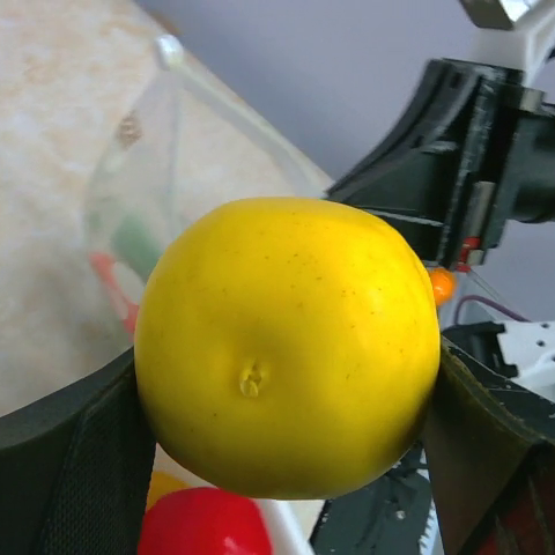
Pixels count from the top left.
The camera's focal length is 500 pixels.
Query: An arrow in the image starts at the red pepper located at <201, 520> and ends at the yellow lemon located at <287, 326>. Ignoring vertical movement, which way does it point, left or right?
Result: right
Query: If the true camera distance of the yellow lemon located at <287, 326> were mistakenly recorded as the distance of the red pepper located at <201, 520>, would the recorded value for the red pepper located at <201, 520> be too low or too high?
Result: too low
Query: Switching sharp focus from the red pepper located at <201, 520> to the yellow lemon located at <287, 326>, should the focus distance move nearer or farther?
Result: nearer
